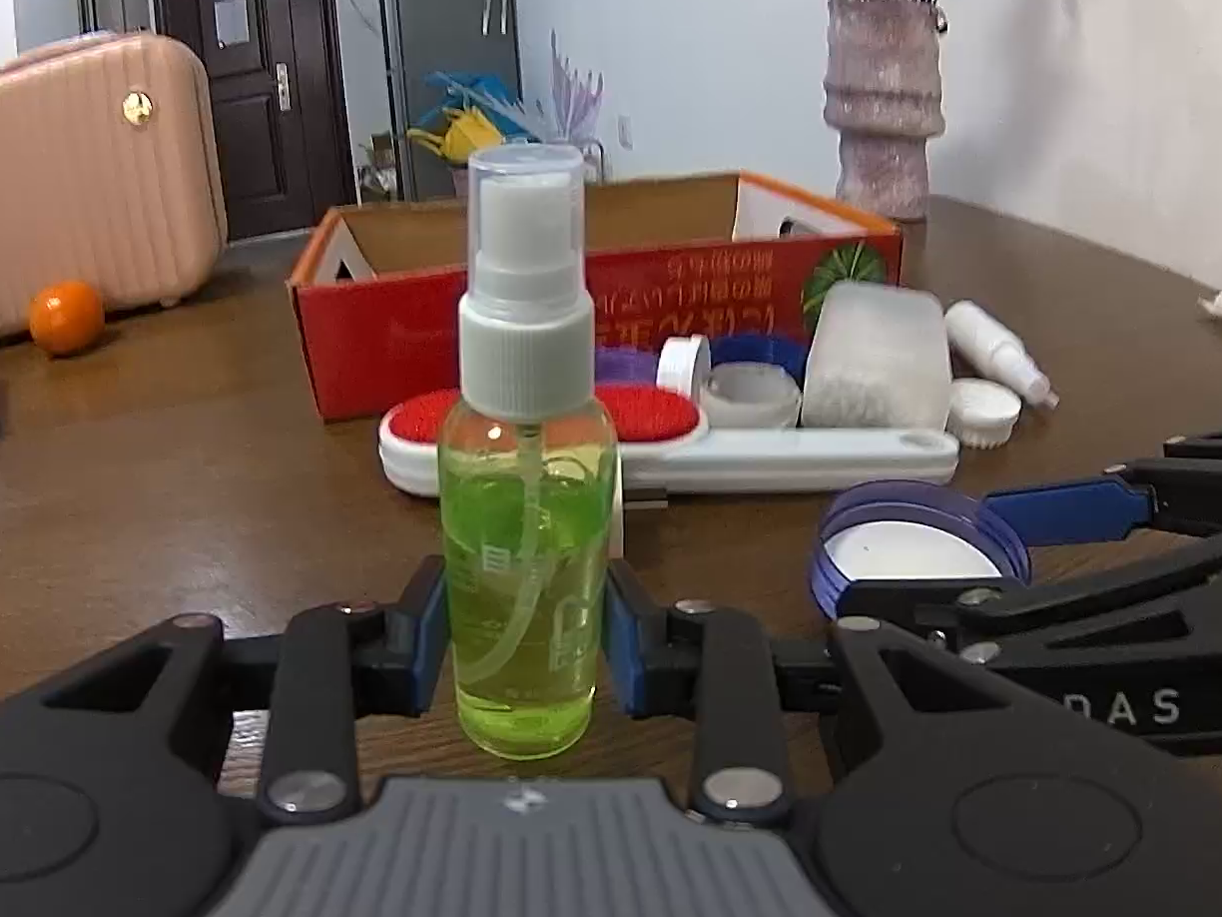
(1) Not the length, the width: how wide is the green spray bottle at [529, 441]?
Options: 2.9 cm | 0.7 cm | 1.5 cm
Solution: 2.9 cm
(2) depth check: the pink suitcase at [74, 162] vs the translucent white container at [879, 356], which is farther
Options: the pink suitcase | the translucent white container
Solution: the pink suitcase
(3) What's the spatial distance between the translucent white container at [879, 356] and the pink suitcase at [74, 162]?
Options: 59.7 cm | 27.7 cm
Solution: 59.7 cm
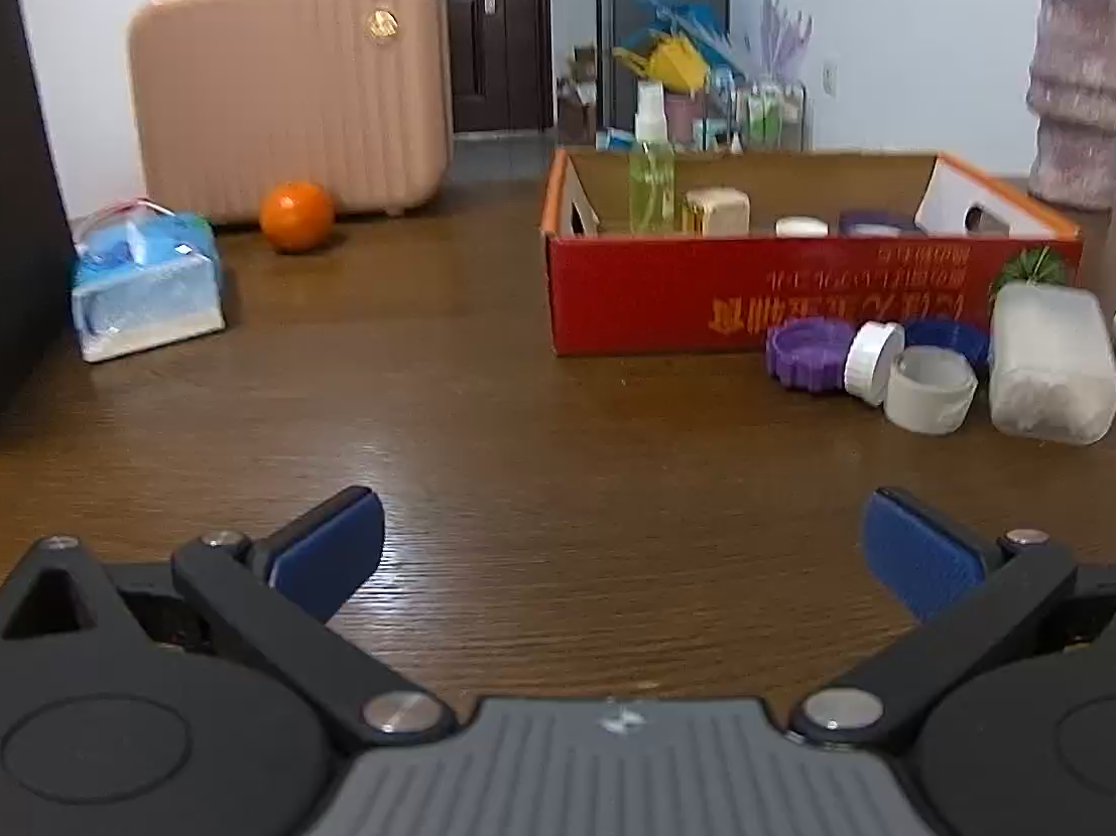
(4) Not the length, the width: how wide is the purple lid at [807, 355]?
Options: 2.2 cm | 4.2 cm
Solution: 4.2 cm
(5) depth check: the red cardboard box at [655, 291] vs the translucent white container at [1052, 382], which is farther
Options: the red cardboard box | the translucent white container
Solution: the red cardboard box
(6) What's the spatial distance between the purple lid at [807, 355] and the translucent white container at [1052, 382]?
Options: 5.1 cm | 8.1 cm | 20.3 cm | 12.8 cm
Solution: 12.8 cm
